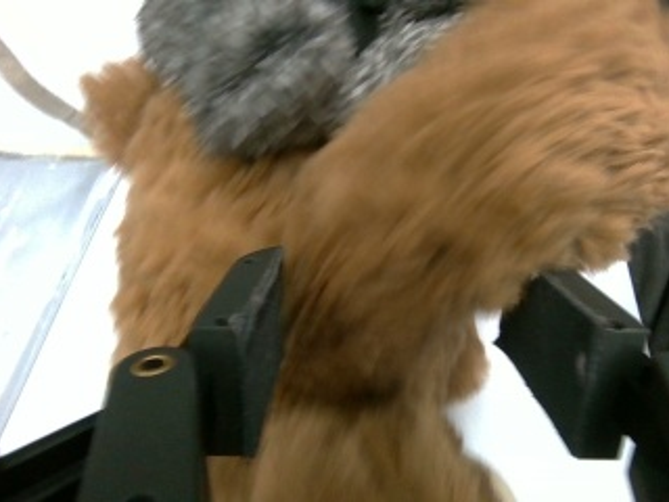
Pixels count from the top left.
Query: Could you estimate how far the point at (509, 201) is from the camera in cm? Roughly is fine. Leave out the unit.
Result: 10
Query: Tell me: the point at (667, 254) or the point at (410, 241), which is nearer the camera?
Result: point at (410, 241)
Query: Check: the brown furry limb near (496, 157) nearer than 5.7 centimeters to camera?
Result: No
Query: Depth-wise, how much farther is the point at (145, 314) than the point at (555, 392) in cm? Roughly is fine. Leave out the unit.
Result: 4
